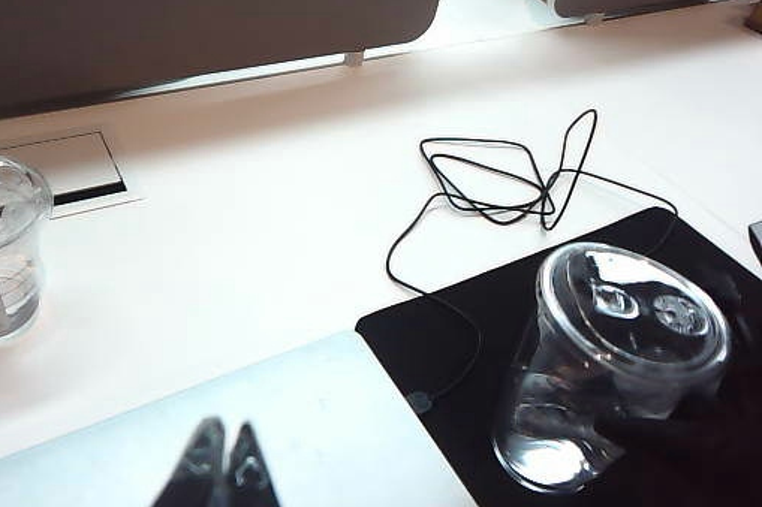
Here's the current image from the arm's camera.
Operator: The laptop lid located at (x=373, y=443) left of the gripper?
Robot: nope
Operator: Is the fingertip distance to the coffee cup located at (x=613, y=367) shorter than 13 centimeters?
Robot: nope
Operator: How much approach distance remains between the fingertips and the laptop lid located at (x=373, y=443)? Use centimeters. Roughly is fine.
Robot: 22 centimeters
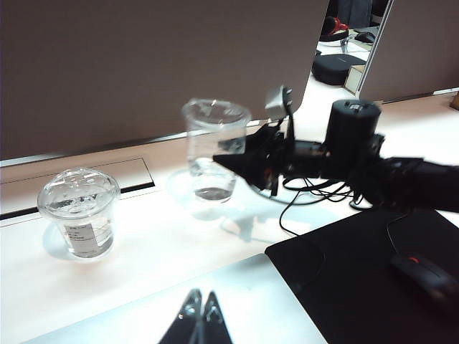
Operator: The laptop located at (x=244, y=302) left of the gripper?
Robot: nope
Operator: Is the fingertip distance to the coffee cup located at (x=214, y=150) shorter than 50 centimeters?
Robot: yep
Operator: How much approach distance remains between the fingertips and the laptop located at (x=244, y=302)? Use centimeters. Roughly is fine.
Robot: 22 centimeters
